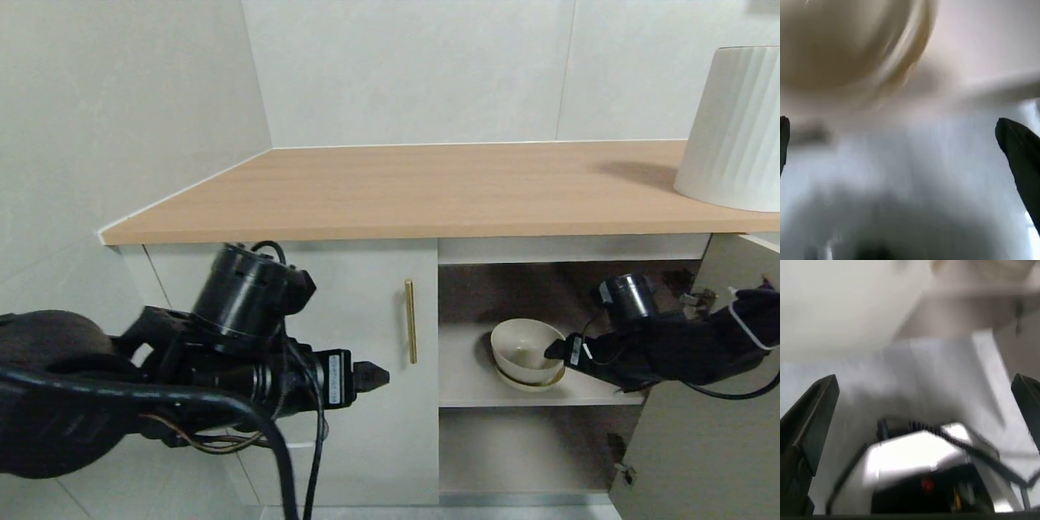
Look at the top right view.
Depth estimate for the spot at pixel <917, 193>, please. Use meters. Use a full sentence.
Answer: The depth of the spot at pixel <917, 193> is 0.636 meters.
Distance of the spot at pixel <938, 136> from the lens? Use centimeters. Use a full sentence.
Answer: Along the camera's viewing axis, the spot at pixel <938, 136> is 62.5 centimeters out.
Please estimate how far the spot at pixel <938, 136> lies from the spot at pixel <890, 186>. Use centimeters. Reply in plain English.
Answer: Straight-line distance, the spot at pixel <938, 136> to the spot at pixel <890, 186>: 16.4 centimeters.
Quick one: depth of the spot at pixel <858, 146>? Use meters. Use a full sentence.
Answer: Seen from the camera, the spot at pixel <858, 146> lies at a depth of 0.660 meters.
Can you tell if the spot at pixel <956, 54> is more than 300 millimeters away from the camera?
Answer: nope
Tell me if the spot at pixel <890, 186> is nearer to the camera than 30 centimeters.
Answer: nope
